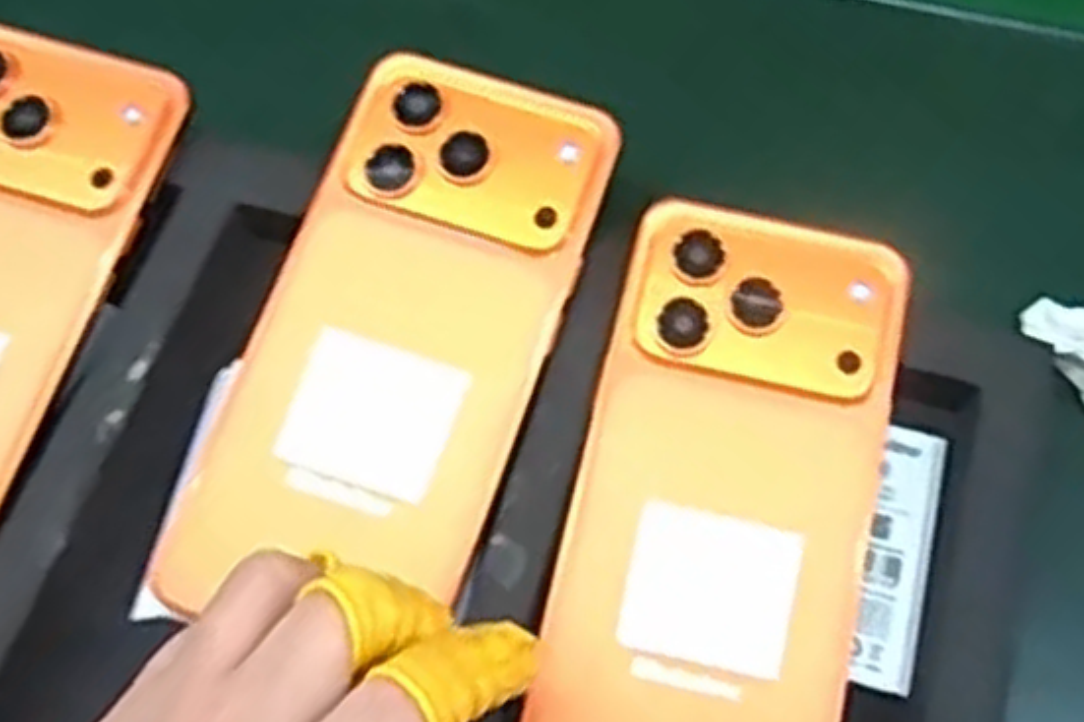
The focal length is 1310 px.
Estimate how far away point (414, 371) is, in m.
0.354
